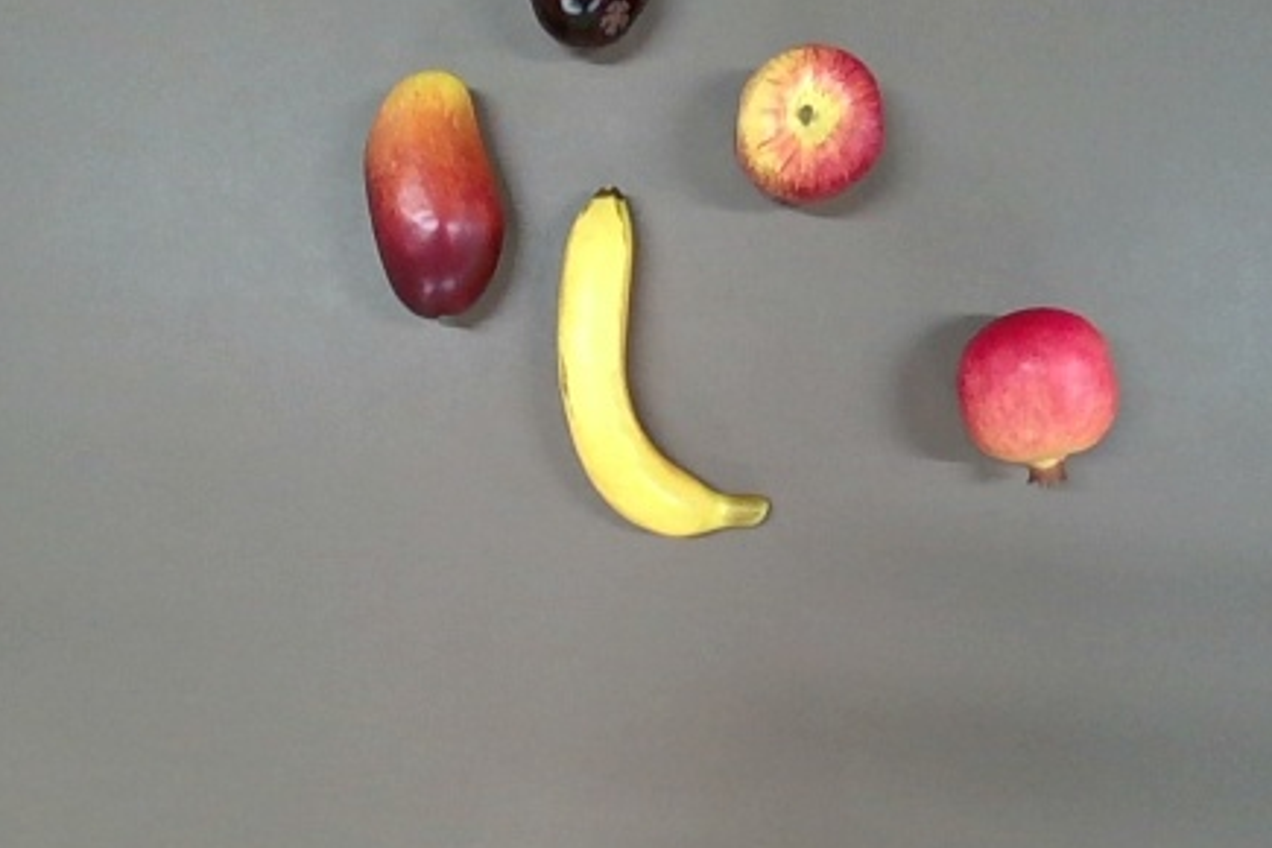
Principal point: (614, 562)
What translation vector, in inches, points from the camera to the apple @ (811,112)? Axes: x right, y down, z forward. (3.7, -8.4, 21.0)
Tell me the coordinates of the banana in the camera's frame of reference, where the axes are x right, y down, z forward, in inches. (0.6, -1.6, 23.6)
